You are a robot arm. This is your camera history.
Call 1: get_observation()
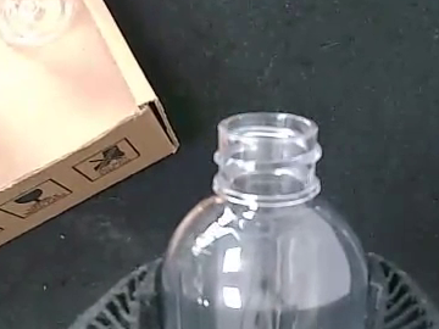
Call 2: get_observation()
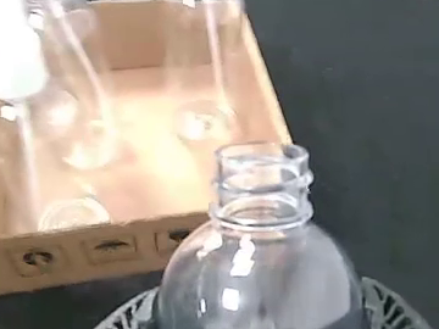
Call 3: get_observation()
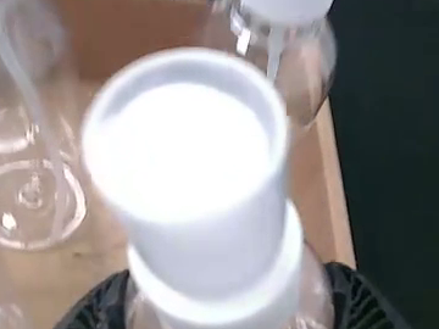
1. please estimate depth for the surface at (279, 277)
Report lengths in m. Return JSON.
{"estimate_m": 0.091}
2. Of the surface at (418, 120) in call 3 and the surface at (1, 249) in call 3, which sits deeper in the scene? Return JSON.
{"estimate": "surface at (418, 120) in call 3"}
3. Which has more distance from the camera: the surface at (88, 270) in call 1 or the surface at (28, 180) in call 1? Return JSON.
{"estimate": "surface at (88, 270) in call 1"}
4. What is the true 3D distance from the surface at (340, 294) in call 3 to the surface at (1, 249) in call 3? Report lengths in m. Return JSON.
{"estimate_m": 0.135}
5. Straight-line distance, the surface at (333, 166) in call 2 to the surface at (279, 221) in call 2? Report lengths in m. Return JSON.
{"estimate_m": 0.192}
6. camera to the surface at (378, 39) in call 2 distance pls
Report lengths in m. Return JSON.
{"estimate_m": 0.368}
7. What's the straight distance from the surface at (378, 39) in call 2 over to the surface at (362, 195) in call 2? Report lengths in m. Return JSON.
{"estimate_m": 0.126}
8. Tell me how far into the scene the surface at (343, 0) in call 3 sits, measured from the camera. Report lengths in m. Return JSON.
{"estimate_m": 0.298}
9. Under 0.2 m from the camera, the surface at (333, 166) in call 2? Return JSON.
{"estimate": false}
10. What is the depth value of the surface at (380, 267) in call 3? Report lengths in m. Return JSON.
{"estimate_m": 0.217}
